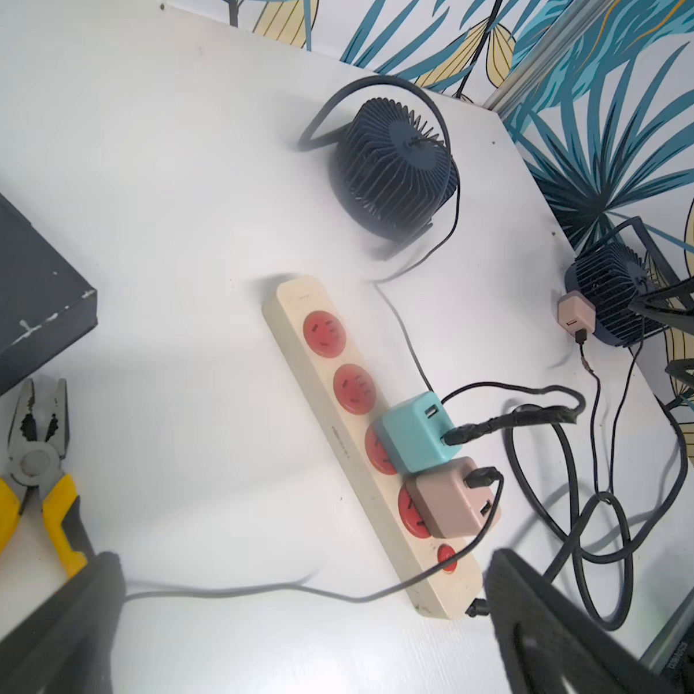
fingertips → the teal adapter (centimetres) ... 17.0
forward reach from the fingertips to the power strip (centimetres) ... 19.0
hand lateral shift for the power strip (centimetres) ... right by 1.7
